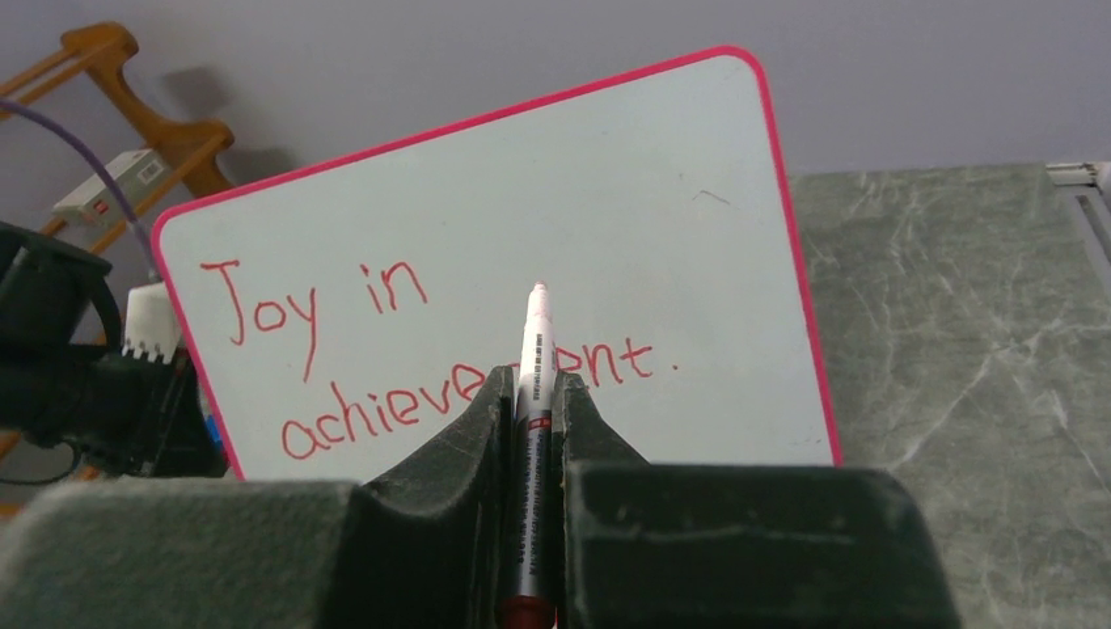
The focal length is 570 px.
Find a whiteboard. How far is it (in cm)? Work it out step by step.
Location: (353, 269)
Edges: (199, 372), (799, 250)
Span in the image = √((799 - 199)² + (372 - 250)²) = 612 px
Real span ≈ 41.6 cm
Distance = focal length × real span / span in the image = 570 × 41.6 / 612 = 38.7 cm
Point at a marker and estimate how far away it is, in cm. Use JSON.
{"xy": [522, 544], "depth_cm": 9.4}
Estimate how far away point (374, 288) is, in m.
0.38
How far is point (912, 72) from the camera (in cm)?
54.5
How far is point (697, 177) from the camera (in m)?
0.35
